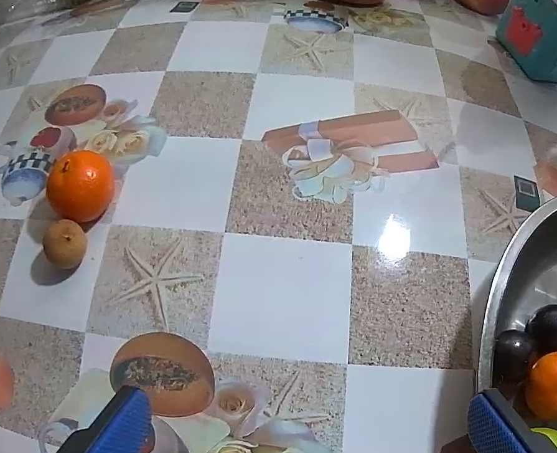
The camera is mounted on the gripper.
From the lens, the spot at (299,339) is about 6.9 in away.
From the lens, the spot at (38,449) is about 5.7 in away.
From the lens, the spot at (254,386) is about 6.5 in away.
From the lens, the spot at (325,116) is about 9.2 in away.
From the lens, the spot at (55,1) is about 12.9 in away.
